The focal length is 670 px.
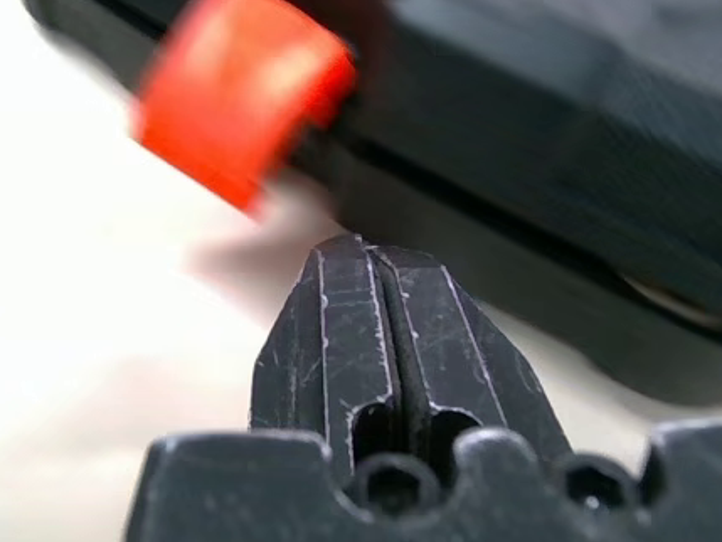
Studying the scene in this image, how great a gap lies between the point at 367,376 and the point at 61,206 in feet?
0.380

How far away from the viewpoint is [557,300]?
121 millimetres

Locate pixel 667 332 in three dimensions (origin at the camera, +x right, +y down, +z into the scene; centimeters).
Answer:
(5.3, 1.1, 11.8)

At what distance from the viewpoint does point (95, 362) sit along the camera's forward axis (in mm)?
128

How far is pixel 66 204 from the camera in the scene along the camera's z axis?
152mm

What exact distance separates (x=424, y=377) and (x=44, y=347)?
0.309 feet

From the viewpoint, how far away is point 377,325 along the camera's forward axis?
0.070 m

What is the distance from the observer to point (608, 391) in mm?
135

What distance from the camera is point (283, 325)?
7.4 cm

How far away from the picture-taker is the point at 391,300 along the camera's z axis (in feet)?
0.254

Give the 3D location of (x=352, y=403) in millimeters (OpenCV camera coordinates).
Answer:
(-1, 12, 62)

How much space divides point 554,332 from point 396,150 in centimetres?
4.7

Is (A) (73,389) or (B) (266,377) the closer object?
(B) (266,377)

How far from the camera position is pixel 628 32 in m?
0.105

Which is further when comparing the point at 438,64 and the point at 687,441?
the point at 438,64

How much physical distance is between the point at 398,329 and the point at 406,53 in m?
0.051

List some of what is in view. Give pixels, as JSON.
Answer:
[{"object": "latch", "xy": [241, 88]}]
